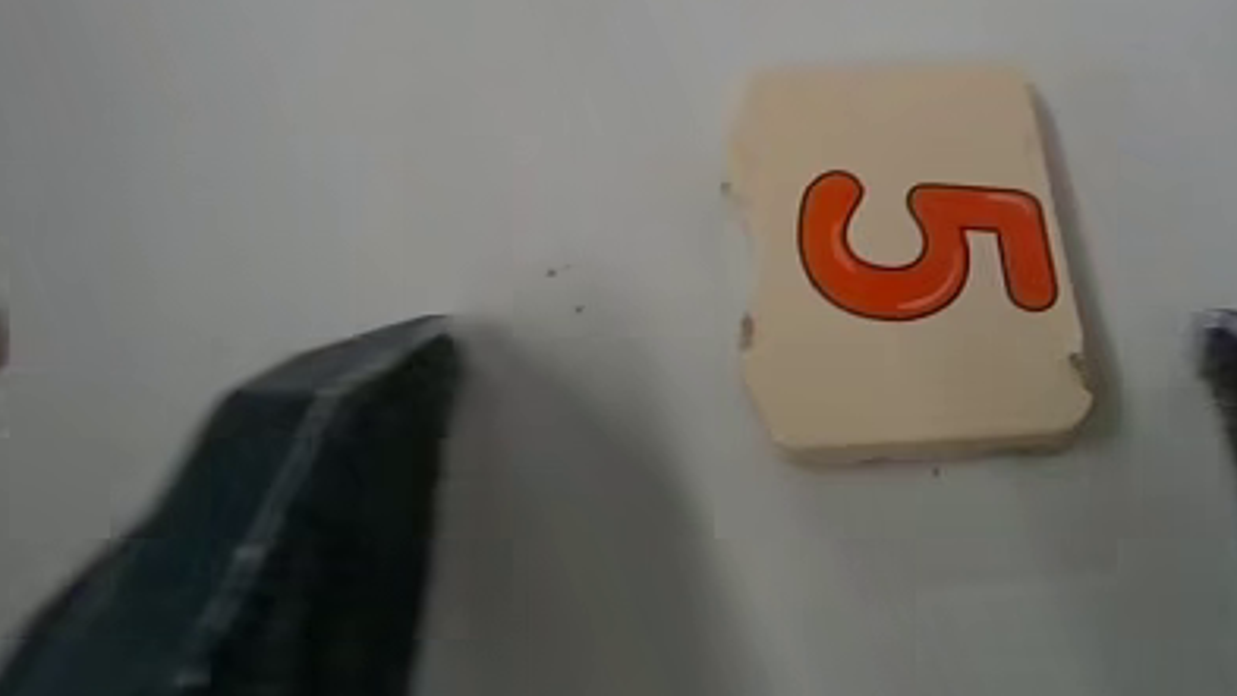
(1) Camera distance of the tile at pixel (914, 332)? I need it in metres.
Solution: The depth is 0.100m.
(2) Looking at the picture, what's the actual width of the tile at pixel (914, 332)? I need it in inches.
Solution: I'd estimate 1.0in.
